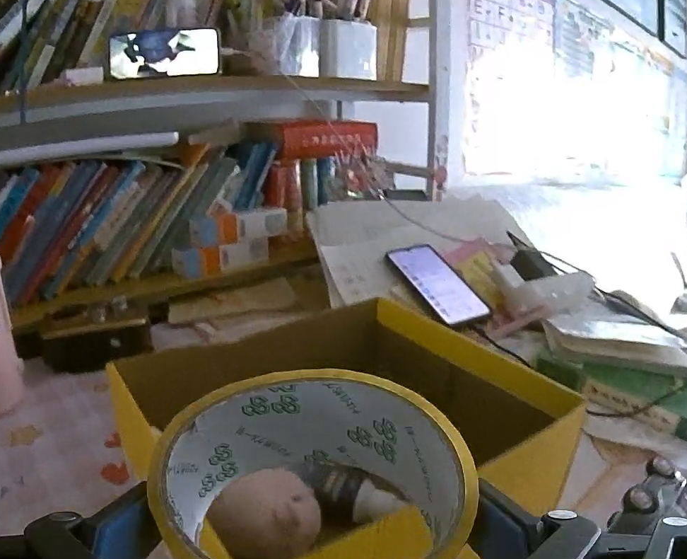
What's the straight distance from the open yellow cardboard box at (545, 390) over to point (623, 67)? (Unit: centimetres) 224.0 cm
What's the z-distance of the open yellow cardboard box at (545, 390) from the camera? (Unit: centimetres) Maybe 31.9 cm.
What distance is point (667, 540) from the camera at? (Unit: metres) Close to 0.074 m.
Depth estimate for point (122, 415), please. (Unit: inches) It's roughly 12.3 in from the lens.
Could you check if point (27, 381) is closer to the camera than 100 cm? Yes
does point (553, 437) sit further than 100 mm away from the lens Yes
